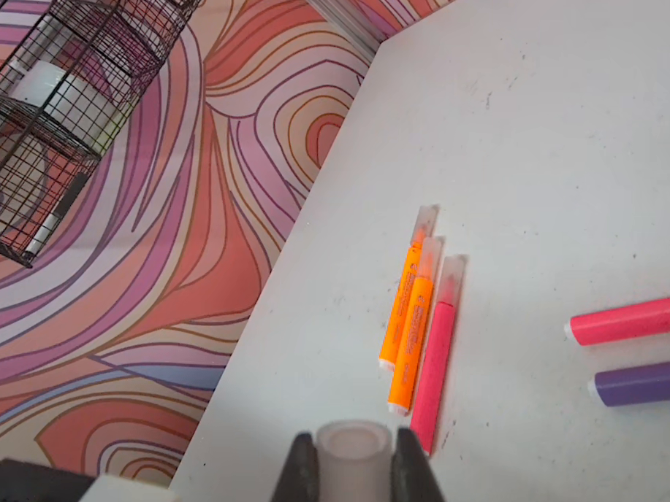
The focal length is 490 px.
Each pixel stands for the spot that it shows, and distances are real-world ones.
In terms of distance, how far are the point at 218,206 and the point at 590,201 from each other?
51.3 centimetres

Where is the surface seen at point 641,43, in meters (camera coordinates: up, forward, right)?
(0.145, 0.340, 0.228)

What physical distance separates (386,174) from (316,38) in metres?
0.34

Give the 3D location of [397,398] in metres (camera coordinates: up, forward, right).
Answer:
(-0.094, 0.362, 0.044)

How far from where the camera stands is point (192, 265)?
68.8 cm

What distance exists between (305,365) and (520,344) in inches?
9.45

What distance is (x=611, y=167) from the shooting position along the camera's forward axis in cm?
31.6

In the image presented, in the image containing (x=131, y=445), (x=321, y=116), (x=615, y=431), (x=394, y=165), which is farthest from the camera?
(x=321, y=116)

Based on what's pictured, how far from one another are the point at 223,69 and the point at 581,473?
2.091ft

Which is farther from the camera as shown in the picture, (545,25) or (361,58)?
(361,58)

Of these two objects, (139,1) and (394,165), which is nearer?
(394,165)

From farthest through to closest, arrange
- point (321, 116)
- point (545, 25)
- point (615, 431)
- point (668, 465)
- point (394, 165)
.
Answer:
point (321, 116), point (394, 165), point (545, 25), point (615, 431), point (668, 465)

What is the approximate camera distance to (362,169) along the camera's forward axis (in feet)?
1.99

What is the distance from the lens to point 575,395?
0.27 metres

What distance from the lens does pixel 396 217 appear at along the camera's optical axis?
0.49 m

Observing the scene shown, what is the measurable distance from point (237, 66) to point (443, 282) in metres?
0.49

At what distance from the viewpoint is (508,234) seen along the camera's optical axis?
364mm

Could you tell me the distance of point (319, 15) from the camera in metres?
0.78

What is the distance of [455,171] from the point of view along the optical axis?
1.482 feet

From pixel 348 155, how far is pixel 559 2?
1.024 ft

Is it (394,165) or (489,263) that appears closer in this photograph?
(489,263)

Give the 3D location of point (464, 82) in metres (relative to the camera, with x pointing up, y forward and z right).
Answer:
(0.175, 0.515, 0.142)

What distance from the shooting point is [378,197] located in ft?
1.79
